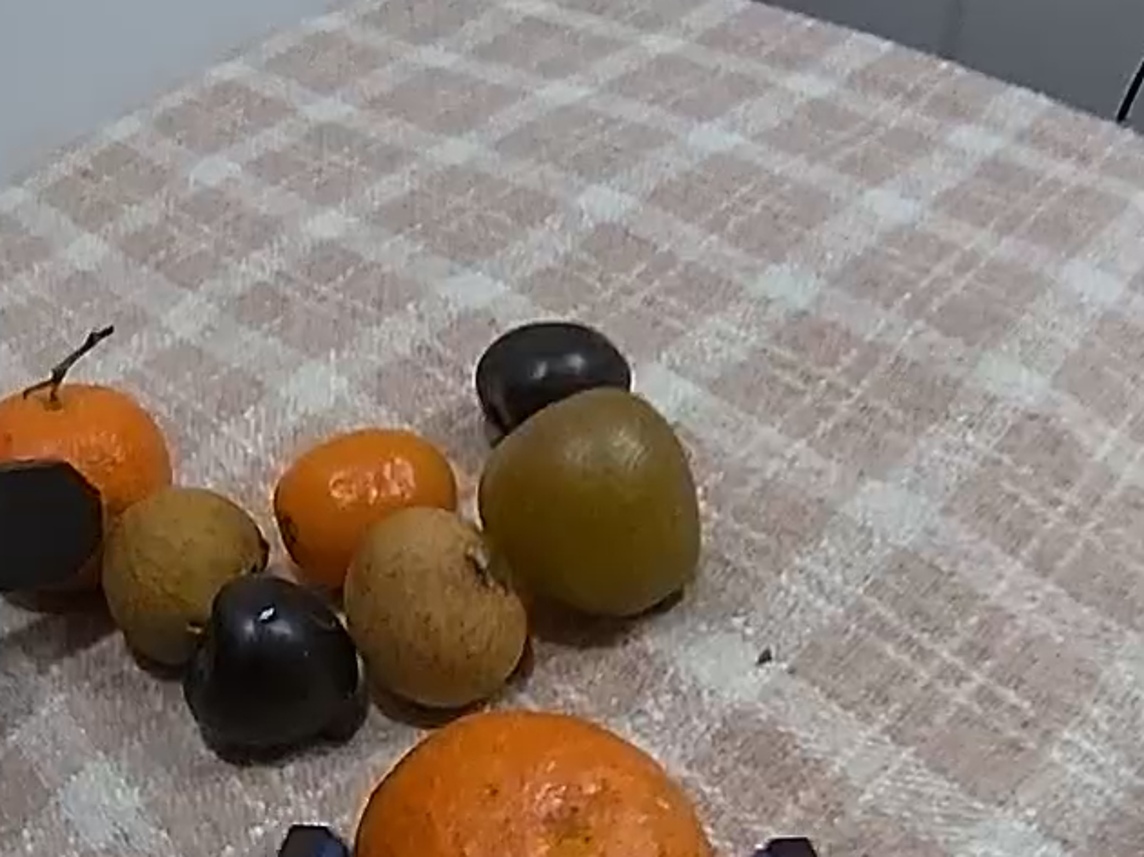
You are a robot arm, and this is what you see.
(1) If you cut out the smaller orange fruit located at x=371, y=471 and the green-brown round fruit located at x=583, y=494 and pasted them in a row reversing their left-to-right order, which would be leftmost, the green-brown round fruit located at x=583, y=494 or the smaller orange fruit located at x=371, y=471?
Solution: the green-brown round fruit
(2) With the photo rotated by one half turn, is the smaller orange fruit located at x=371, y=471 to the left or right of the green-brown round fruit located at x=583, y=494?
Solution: right
